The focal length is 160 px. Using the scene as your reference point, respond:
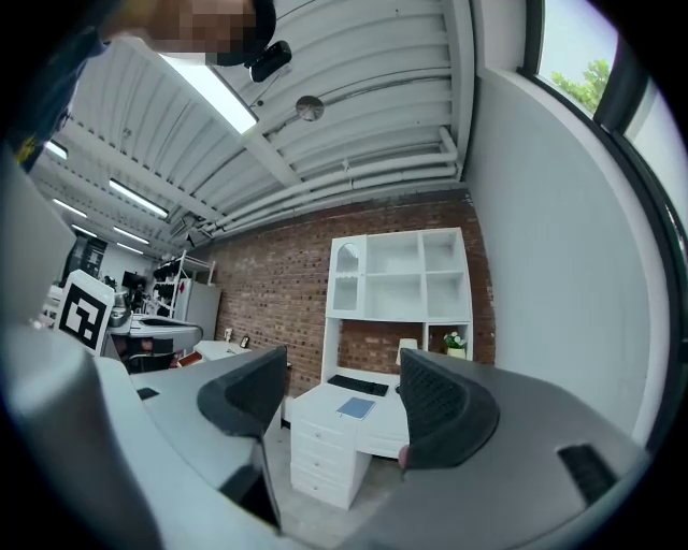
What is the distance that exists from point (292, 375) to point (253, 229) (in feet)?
7.604

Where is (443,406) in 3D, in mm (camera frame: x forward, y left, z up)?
(48, -41, -55)

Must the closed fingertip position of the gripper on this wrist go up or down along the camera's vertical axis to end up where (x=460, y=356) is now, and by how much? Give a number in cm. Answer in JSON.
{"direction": "down", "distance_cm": 47.0}

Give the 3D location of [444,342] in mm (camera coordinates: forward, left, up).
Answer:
(1100, -807, -559)

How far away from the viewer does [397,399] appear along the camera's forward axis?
839 millimetres

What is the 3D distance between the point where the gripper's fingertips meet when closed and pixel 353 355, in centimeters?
142.7

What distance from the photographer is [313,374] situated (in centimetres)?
143.2

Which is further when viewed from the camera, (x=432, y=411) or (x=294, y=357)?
(x=294, y=357)

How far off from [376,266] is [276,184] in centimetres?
180.3

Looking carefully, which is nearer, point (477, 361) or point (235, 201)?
point (477, 361)

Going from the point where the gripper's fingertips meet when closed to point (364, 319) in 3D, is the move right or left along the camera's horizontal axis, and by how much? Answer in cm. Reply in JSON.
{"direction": "right", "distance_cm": 16.5}

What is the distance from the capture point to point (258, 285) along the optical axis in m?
2.078

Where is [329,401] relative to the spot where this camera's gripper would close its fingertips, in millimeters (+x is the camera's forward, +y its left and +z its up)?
(711, 68, -722)

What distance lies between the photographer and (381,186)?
5.076ft

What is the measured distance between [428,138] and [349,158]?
0.861 meters

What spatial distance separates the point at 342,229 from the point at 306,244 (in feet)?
1.552

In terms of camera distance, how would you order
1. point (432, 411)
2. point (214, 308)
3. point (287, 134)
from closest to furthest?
point (432, 411) < point (287, 134) < point (214, 308)

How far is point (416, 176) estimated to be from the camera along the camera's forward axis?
129.3cm

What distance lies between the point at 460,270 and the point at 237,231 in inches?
135.60

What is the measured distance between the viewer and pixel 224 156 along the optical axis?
1.527m

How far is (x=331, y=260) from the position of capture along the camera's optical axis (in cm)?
132.7

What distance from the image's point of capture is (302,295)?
1.739 meters

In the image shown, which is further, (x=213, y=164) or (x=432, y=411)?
(x=213, y=164)

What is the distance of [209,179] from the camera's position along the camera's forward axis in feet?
6.143

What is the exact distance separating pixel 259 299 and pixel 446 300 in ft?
6.859

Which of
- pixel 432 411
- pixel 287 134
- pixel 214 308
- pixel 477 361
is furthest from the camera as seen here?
pixel 214 308

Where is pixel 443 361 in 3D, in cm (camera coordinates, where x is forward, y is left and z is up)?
(6.3, -4.7, -4.2)
